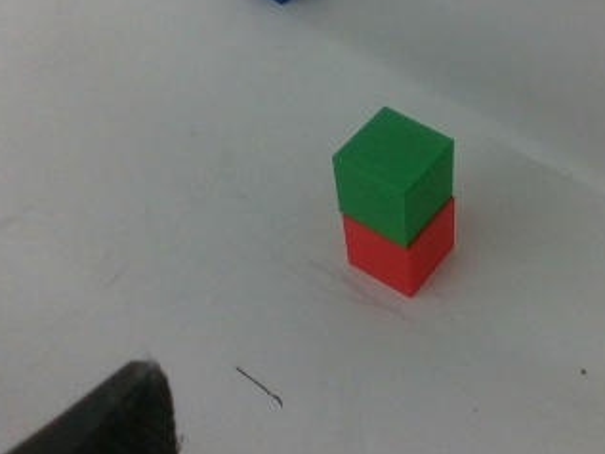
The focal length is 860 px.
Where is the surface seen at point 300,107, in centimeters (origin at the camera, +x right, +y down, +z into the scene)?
(-0.1, -9.2, 66.0)

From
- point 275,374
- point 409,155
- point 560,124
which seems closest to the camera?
point 409,155

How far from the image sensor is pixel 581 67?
0.666 metres

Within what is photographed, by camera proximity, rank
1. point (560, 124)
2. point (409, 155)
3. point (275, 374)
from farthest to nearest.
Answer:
point (560, 124) > point (275, 374) > point (409, 155)

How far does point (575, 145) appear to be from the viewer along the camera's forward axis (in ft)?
2.016

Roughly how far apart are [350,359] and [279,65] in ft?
0.903

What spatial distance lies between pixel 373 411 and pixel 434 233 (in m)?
0.112

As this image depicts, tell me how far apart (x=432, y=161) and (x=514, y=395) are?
14.6cm

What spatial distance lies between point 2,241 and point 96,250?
6.6cm

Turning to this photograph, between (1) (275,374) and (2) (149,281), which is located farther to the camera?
(2) (149,281)

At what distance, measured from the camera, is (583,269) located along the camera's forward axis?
54.6cm

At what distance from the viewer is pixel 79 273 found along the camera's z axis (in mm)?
579

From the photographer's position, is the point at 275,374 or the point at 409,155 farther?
the point at 275,374

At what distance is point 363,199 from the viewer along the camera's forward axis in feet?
1.622

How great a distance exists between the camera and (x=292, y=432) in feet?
1.627

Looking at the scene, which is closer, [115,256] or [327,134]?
[115,256]

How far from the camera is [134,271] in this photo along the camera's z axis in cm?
57.6

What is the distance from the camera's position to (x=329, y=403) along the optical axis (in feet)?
1.655

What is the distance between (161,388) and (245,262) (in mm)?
459

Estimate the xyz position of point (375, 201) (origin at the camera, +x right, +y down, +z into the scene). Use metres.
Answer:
(0.041, -0.015, 0.488)

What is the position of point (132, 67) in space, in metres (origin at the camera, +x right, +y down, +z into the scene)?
(-0.136, -0.128, 0.704)

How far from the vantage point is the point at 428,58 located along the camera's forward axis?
2.248 ft

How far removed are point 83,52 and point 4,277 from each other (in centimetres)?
22.3
